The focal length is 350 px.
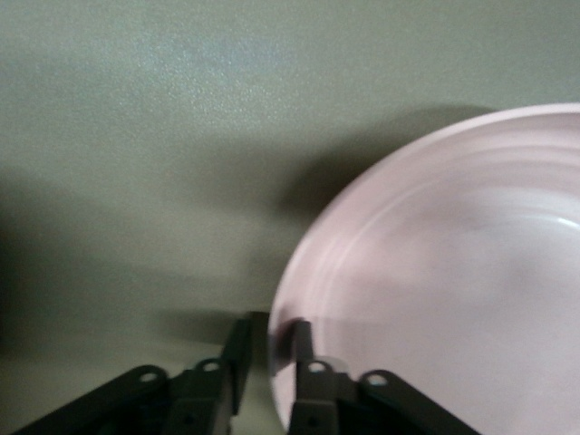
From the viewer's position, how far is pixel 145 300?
15.6 centimetres

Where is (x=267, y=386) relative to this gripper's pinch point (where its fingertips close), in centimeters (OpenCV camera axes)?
(-0.2, 1.7, 0.3)

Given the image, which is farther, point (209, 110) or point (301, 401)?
point (209, 110)

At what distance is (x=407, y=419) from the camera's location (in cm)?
9.3

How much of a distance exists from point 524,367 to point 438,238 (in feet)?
0.234

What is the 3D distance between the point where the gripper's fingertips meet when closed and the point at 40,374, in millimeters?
111

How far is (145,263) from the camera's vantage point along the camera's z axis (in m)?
0.152

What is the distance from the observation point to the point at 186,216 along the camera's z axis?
0.146m

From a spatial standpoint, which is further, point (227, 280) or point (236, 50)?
point (227, 280)

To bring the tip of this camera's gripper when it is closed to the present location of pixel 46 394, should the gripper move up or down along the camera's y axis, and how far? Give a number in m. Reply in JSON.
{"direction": "down", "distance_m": 0.022}

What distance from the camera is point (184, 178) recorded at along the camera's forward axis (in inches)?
5.60

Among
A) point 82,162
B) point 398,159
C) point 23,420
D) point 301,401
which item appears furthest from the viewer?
point 23,420

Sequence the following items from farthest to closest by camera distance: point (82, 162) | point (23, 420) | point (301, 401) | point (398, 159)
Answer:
point (23, 420) > point (82, 162) > point (398, 159) > point (301, 401)

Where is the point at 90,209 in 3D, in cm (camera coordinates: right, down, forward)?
(-8.5, -0.5, 14.6)

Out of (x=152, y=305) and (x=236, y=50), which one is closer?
(x=236, y=50)

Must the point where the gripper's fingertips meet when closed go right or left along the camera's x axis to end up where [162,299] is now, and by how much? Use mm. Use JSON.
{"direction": "left", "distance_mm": 48}

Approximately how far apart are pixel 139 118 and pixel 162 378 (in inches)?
3.78

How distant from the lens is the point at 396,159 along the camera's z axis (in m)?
0.119

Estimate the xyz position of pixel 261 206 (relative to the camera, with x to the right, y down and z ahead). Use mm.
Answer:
(-13, -6, 145)

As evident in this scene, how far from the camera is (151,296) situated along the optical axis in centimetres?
15.6

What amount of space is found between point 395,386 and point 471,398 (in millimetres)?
71

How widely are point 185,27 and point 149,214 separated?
0.242ft

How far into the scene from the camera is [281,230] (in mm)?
147

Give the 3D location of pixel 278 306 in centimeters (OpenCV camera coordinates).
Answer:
(-0.5, 3.2, 13.3)

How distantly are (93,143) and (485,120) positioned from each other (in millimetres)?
142

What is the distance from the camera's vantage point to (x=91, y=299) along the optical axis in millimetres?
157

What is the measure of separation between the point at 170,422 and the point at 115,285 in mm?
88
